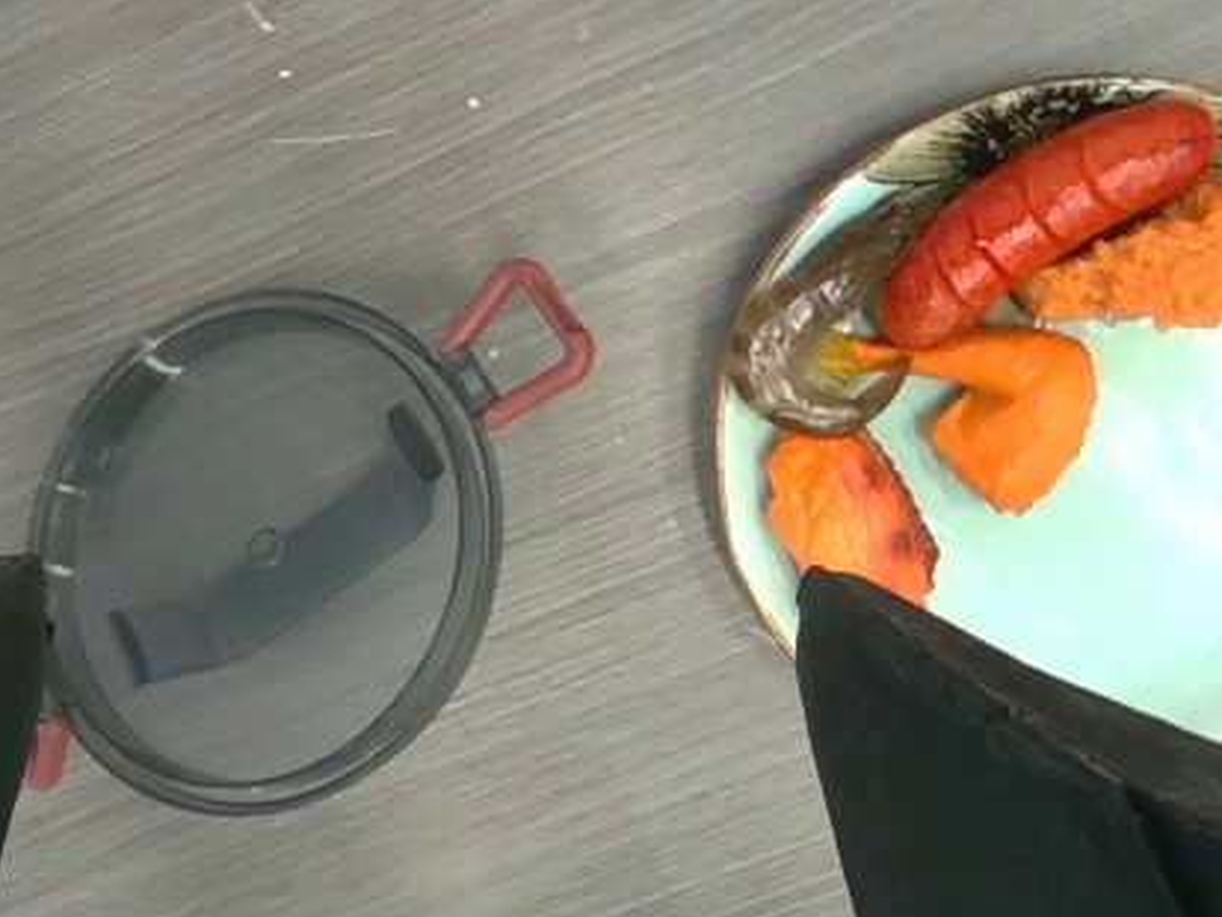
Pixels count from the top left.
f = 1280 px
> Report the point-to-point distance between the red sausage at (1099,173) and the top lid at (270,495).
roughly 0.25 m
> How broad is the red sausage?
roughly 0.03 m
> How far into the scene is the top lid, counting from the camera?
roughly 0.39 m
